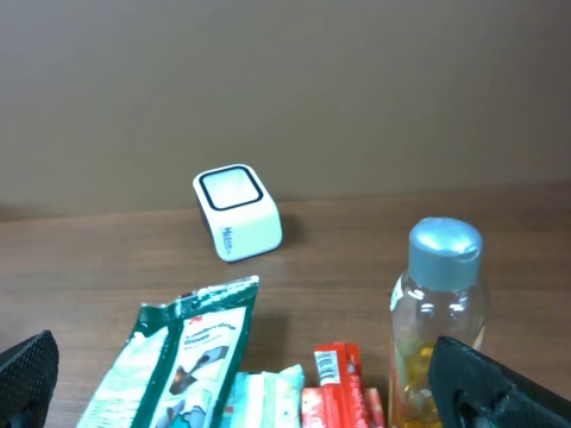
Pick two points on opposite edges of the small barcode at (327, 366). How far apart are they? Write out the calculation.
Actual size ~ 2.3 cm
Edge pixels: (325, 352), (330, 383)
Size in the image = sqrt((330 - 325)**2 + (383 - 352)**2) = 31 px
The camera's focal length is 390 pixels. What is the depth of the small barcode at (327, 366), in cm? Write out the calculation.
Depth = focal length * actual size / size in the image = 390 * 2.3 / 31 = 28.9 cm
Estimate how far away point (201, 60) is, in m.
0.556
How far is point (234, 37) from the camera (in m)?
0.535
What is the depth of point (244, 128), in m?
0.594
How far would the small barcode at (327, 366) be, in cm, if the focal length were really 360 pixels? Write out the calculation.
Depth = focal length * actual size / size in the image = 360 * 2.3 / 31 = 26.7 cm
